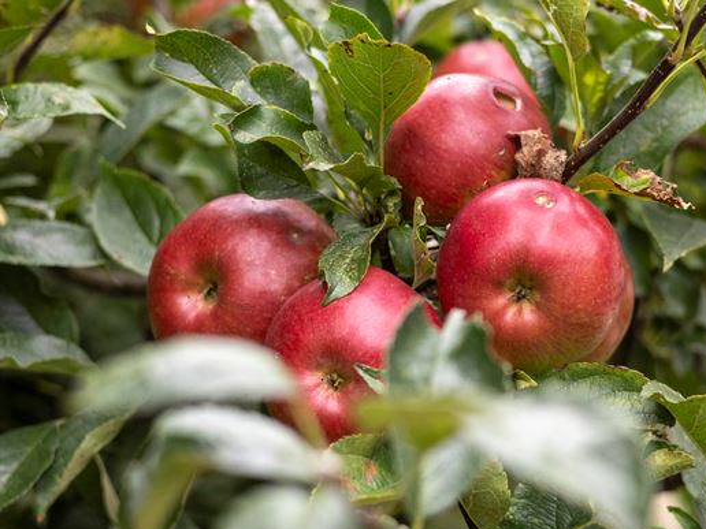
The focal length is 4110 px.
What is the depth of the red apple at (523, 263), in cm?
147.7
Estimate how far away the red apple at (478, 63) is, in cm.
163.6
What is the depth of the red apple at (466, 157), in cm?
151.5
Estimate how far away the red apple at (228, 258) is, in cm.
151.7
